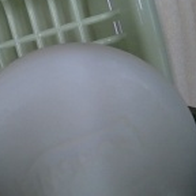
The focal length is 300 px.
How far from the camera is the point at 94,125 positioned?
63mm

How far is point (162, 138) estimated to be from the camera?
2.71 inches

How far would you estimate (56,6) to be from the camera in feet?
0.39

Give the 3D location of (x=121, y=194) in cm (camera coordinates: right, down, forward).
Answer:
(0.5, 2.1, 6.5)

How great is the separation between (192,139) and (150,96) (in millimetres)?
16

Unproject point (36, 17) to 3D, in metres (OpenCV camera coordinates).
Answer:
(-0.025, -0.033, 0.117)

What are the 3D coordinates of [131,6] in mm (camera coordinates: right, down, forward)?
(11, -32, 109)

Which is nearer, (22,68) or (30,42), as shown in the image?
(22,68)

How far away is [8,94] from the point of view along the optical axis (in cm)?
6.2

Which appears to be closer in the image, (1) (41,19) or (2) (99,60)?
(2) (99,60)

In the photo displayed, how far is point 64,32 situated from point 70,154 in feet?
0.23

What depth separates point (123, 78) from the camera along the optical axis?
0.07 m

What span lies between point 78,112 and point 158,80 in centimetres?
2.0

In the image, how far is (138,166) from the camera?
0.218ft

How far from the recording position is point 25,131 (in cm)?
6.1

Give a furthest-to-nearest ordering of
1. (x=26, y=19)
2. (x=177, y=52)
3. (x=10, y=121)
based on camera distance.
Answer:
(x=177, y=52)
(x=26, y=19)
(x=10, y=121)

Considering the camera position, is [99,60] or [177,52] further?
[177,52]

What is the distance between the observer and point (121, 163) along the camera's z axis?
0.213 feet

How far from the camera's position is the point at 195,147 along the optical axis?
75 mm

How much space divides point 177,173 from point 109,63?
1.16 inches

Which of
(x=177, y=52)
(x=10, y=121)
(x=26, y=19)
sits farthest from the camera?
(x=177, y=52)
